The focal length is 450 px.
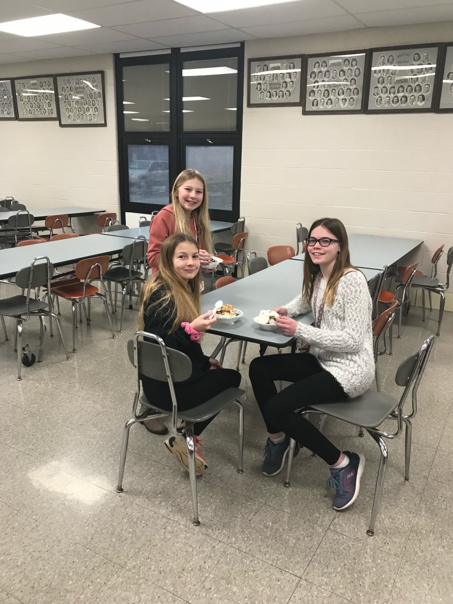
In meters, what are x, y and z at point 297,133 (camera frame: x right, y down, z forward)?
(0.82, -1.93, 5.11)

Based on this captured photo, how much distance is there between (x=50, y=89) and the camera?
6.78 meters

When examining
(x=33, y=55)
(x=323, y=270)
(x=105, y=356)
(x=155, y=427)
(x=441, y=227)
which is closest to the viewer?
(x=323, y=270)

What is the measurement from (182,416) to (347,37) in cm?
449

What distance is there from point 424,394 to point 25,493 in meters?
2.40

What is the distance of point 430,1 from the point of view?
3678 mm

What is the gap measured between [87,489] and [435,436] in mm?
1838

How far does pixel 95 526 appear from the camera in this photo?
1.80 metres

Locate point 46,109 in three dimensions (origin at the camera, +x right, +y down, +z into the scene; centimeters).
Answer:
(-279, -298, 691)

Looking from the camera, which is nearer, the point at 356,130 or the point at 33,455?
the point at 33,455

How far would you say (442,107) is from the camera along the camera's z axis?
170 inches

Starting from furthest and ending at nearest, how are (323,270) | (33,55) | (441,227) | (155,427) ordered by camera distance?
1. (33,55)
2. (441,227)
3. (155,427)
4. (323,270)

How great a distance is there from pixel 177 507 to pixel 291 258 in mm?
2475

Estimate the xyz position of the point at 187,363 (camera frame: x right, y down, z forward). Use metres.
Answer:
(-0.14, 0.23, 1.64)

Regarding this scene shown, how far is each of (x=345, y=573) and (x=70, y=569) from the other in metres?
0.99

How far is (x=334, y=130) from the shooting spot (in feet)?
16.0

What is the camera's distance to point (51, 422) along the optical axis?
254 cm

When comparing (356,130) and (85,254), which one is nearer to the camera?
(85,254)

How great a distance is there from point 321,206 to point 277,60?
1702mm

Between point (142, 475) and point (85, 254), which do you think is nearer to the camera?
point (142, 475)

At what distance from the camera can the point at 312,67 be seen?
15.9ft

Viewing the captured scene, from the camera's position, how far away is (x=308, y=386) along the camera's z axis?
6.25 feet

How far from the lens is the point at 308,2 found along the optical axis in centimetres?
382
